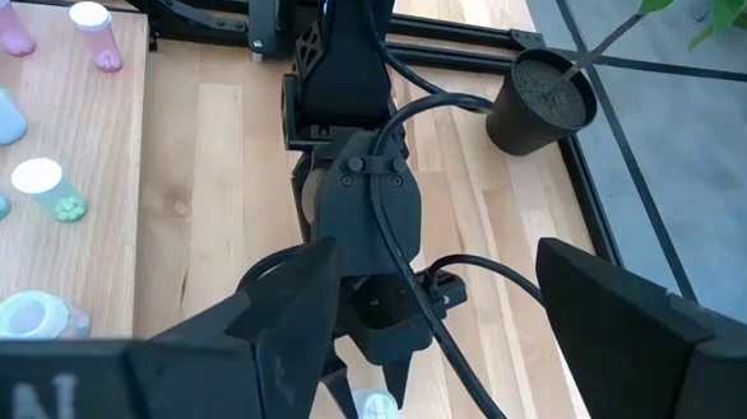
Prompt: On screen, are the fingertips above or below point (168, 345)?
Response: In the photo, the fingertips are above point (168, 345).

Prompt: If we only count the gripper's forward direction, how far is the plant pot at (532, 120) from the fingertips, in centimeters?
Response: About 38.9 cm along the axis.

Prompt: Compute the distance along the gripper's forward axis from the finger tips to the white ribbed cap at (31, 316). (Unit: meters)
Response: Roughly 0.103 m ahead of the tips.

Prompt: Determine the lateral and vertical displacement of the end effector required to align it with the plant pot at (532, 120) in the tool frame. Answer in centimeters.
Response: The gripper should go 14.4 cm right and 3.8 cm down.

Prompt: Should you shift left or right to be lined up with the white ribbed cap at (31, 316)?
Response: Going by the photo, left.

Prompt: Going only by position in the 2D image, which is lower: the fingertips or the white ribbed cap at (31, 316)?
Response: In the 2D image, the white ribbed cap at (31, 316) appears lower than the fingertips.

